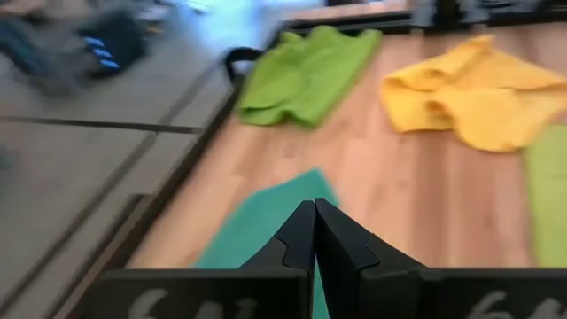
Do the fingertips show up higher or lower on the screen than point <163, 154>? lower
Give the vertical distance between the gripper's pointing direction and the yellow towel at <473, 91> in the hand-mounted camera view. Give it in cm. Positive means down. -1.4
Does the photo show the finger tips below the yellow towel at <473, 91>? yes
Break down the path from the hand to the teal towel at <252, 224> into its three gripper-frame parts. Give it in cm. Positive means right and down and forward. [-5.1, 13.4, 20.4]
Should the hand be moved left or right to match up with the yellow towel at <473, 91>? right
